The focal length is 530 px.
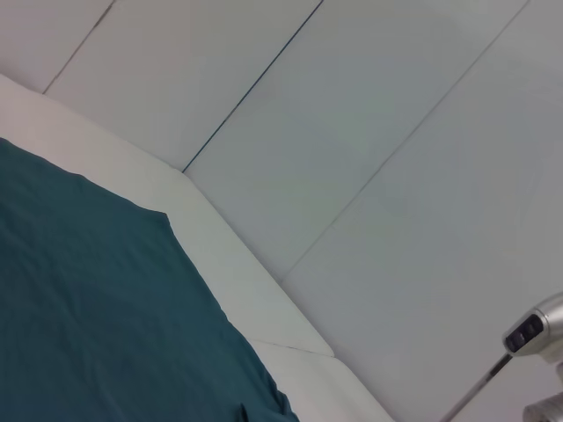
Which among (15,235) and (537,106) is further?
(537,106)

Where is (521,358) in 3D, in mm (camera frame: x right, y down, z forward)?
(364, 213, 801)

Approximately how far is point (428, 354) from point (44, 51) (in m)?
0.795

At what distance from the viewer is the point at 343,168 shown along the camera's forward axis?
1.024m

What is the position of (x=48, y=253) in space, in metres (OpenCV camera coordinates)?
(-0.212, 0.037, 0.506)

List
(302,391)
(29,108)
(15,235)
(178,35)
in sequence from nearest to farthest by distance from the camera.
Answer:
(15,235) → (302,391) → (29,108) → (178,35)

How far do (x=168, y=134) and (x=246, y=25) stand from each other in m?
0.272

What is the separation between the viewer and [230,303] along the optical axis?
2.467 ft

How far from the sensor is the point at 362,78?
1.040 meters

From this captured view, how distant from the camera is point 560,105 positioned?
0.847 meters

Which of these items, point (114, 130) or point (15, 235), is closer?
point (15, 235)

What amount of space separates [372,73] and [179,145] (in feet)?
1.418

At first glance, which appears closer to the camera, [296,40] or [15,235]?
[15,235]

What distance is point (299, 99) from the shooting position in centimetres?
110.8

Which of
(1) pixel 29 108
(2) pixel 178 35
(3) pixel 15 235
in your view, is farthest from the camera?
(2) pixel 178 35

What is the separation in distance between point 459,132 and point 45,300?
726mm

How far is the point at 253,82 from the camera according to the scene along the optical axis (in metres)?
1.167

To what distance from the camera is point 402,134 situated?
3.203 ft

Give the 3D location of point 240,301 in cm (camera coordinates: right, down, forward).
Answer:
(-5.1, 12.8, 79.1)

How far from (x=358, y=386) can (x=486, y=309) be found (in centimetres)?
23.7

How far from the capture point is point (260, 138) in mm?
1139

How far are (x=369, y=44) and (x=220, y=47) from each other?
29.3 centimetres

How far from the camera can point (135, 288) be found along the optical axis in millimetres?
573
